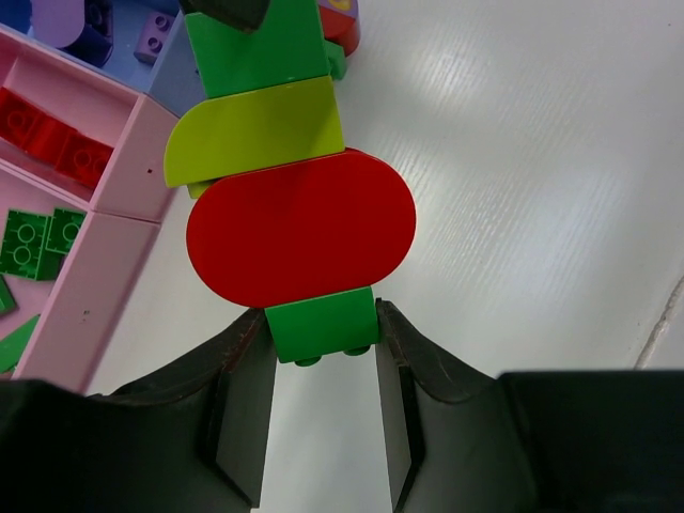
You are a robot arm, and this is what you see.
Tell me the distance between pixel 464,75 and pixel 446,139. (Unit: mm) 48mm
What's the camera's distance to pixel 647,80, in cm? The depth is 28.3cm.
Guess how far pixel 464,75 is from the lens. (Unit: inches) Maybe 11.6in.
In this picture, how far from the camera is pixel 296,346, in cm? Estimated at 12.7cm.
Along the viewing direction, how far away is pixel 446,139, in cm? Somewhere near 29.4cm.
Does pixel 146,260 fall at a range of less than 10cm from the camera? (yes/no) no
